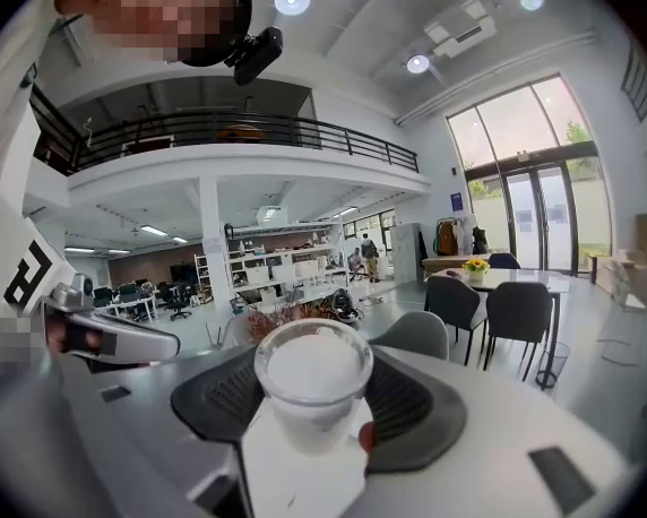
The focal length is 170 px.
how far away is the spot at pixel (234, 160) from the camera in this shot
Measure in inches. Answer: The camera is 83.6 inches from the spot at pixel (234, 160).
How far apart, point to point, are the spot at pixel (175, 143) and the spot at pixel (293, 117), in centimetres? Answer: Approximately 217.7 centimetres.
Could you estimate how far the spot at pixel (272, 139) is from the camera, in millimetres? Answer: Maybe 2598 millimetres.
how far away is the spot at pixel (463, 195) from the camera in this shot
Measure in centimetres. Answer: That's 363.0 centimetres.
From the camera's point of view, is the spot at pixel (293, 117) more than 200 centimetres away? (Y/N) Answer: Y
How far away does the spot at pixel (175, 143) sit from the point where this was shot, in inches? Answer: Close to 78.2 inches.
